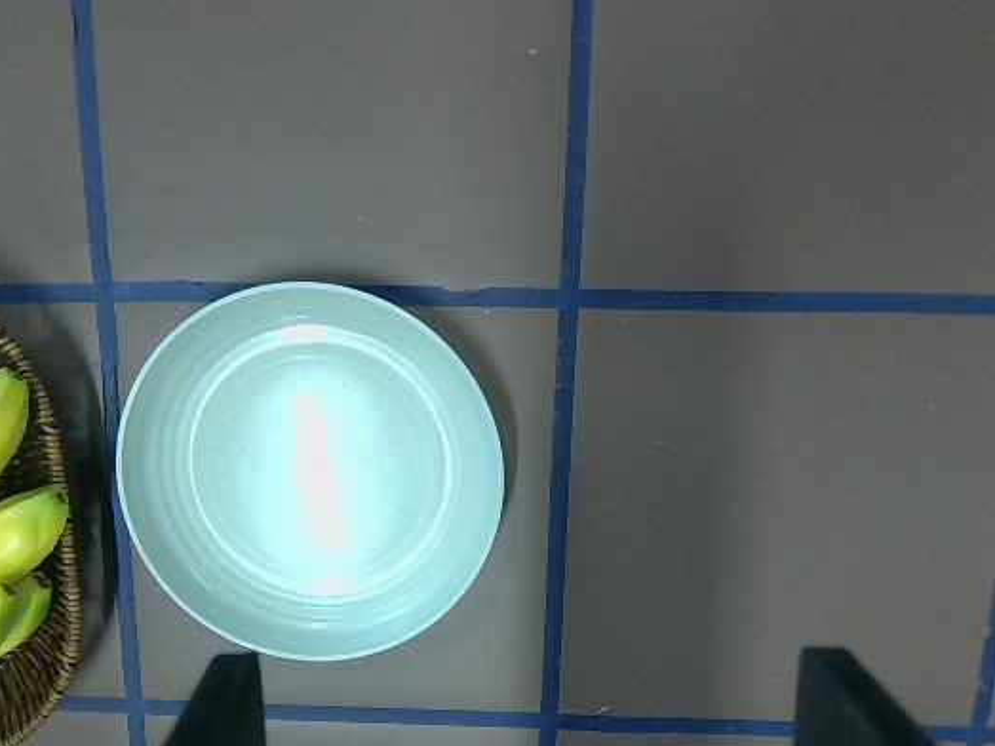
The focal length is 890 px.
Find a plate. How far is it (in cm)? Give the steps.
Position in the image: (311, 461)
Opposite edges: (171, 333), (448, 610)
Apparent size = √((448 − 171)² + (610 − 333)²) = 392 px
True size ≈ 19.8 cm
Depth = focal length × true size / apparent size = 890 × 19.8 / 392 = 45.0 cm
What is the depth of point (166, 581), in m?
0.47
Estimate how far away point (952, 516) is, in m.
0.47
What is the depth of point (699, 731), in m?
0.50
